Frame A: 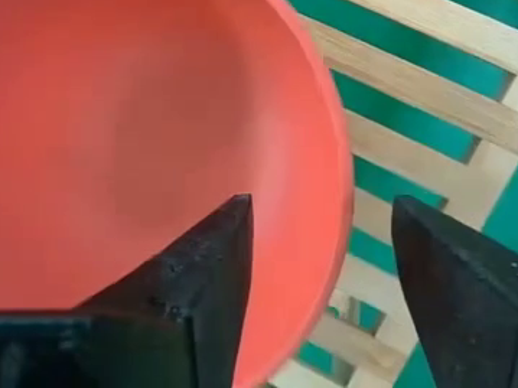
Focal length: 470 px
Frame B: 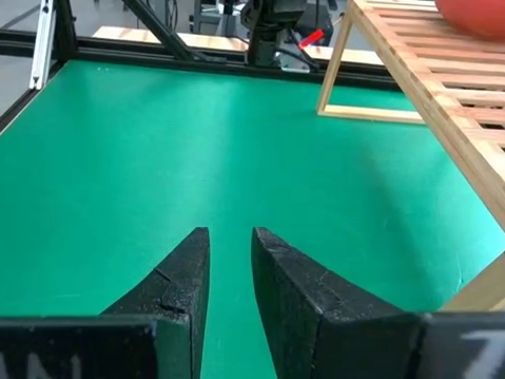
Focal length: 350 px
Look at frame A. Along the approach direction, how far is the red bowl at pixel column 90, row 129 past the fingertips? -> 71 millimeters.
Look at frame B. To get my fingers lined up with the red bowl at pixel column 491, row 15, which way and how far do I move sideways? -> Right: 257 millimeters.
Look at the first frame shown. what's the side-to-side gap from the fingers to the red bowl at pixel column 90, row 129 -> Left: 83 millimeters.
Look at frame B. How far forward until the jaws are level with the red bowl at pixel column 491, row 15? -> 261 millimeters.
